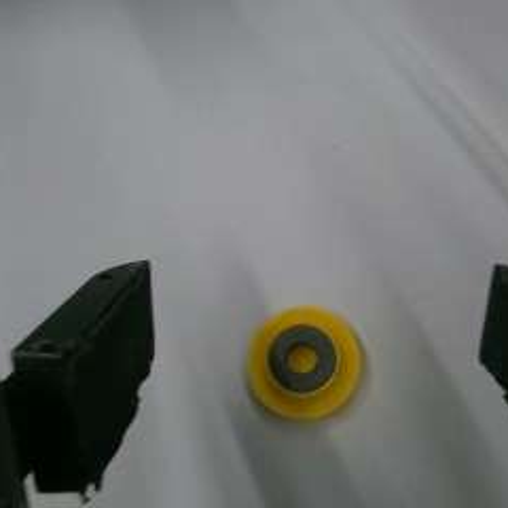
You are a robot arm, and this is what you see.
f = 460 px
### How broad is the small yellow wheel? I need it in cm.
The small yellow wheel is roughly 3.0 centimetres across.

